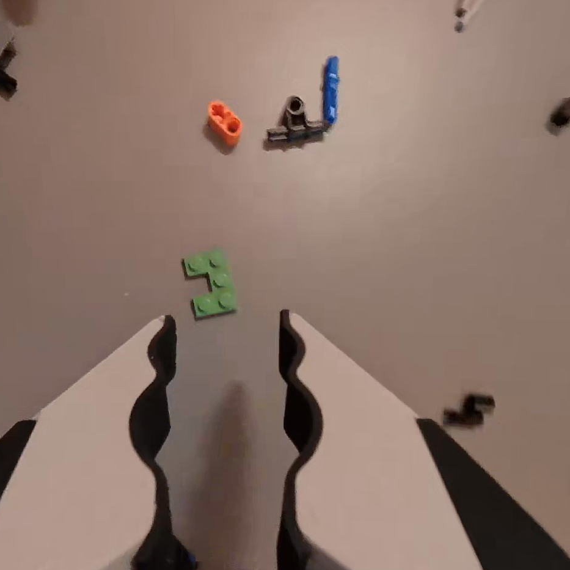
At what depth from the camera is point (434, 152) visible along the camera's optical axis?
8.54 inches

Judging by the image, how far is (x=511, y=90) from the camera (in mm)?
227

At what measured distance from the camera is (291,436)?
4.35 inches

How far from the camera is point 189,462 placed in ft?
0.585

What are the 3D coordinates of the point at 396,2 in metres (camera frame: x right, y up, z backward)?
(0.041, 0.108, -0.224)

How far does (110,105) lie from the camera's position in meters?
0.197

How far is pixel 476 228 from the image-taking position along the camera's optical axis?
21.4cm

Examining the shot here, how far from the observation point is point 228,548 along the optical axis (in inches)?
6.88

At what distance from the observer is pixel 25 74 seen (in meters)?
0.193

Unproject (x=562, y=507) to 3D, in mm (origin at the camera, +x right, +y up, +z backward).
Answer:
(110, -92, -200)

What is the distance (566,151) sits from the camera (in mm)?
226

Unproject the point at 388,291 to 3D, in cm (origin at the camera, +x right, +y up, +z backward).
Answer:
(3.9, -0.5, -20.4)
